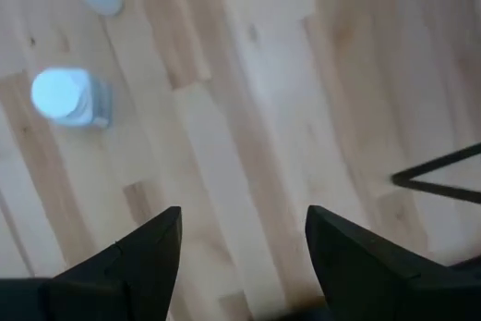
Looking down the gripper's axis, the fingertips are behind the black shelf leg near <449, 191> by 8.5 inches.
The side of the gripper that the black shelf leg near <449, 191> is on is the right.
